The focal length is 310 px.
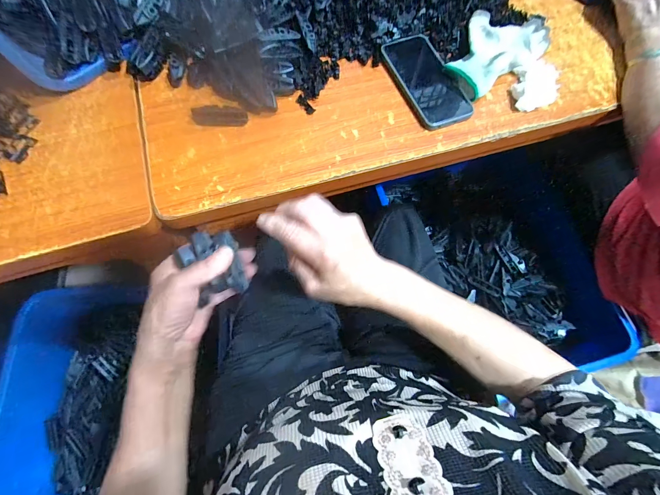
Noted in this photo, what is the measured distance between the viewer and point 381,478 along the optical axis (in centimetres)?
20.7

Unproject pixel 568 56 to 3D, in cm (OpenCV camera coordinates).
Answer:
(38.3, -30.6, 49.5)

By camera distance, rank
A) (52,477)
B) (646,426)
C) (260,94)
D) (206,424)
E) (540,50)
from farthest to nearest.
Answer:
(52,477), (540,50), (260,94), (206,424), (646,426)

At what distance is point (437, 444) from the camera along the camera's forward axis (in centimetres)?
22.5

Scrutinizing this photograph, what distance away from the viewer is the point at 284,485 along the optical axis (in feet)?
0.675

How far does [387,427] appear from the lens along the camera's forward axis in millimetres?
241

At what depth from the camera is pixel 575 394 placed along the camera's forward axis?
272 mm

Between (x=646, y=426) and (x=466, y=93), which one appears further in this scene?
(x=466, y=93)

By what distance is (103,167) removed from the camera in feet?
1.317

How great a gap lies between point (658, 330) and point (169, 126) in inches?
37.96

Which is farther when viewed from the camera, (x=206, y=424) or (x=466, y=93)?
(x=466, y=93)

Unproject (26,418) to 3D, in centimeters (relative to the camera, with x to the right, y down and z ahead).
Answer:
(-60.2, 33.8, 61.2)

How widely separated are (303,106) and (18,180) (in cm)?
38.2

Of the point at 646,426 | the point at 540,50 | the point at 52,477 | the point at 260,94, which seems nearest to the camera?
the point at 646,426

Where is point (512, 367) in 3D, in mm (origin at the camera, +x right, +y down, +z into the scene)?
(188, 124, 317)

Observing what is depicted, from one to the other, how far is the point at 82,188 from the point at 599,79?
2.490 feet

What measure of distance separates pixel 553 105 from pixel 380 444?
51.3 centimetres

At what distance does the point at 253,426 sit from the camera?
1.152 feet

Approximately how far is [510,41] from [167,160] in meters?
0.527

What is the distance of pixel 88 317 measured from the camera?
0.741 m

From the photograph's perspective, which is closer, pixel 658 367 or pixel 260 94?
pixel 260 94

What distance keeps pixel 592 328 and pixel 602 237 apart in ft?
0.752

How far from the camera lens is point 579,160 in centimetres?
66.2
